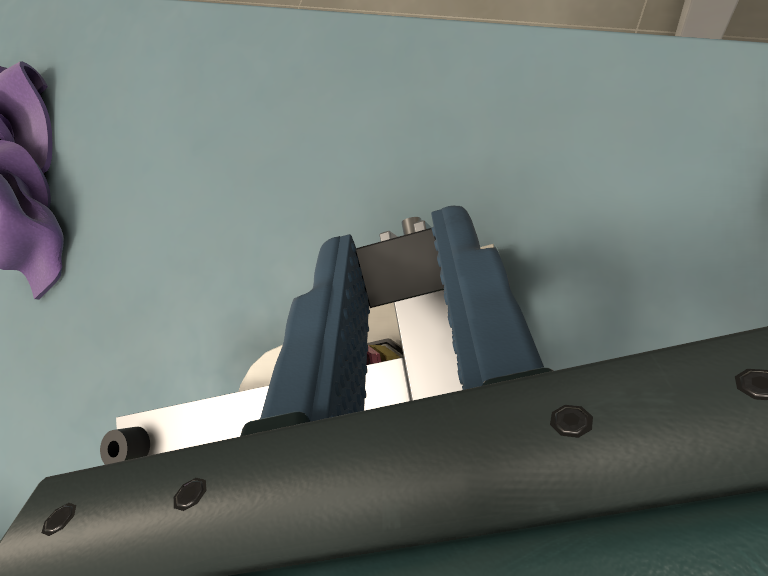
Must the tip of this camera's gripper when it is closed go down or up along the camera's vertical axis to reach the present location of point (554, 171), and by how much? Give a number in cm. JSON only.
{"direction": "up", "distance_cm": 5.6}

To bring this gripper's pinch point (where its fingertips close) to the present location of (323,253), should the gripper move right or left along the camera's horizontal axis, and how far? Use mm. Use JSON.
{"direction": "left", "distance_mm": 22}

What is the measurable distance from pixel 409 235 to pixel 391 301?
21 millimetres

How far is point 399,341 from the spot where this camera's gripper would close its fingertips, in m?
0.139

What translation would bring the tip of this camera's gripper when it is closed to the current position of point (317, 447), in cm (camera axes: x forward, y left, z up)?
(-8.7, 1.4, -3.4)

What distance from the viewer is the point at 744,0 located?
1035mm

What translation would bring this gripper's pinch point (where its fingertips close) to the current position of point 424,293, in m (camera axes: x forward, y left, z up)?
(-0.007, -0.007, -0.014)

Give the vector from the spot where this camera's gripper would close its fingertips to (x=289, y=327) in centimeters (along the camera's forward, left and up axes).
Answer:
(-3.7, 2.7, -2.2)

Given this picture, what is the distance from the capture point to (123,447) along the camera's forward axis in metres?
0.206

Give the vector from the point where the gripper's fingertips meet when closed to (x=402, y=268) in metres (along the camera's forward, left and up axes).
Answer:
(-0.007, -0.001, -0.006)

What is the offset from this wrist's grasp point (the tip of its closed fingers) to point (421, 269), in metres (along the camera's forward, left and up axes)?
(-0.008, -0.006, -0.007)

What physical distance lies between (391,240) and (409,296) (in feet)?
0.058

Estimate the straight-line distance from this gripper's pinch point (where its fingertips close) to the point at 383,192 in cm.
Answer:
17.8

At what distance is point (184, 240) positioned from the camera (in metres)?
0.381

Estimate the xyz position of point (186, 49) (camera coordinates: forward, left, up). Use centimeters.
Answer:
(41.1, 16.8, 20.3)

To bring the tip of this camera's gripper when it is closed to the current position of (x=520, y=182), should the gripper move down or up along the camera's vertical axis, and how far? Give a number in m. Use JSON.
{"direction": "up", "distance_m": 0.051}

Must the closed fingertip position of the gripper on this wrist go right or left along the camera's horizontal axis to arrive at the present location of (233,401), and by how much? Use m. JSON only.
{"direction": "left", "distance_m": 0.068}

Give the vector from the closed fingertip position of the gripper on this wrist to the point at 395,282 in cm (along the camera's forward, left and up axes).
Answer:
(-0.6, 0.1, -1.1)

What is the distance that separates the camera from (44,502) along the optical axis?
0.237 feet

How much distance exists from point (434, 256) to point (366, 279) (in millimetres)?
22
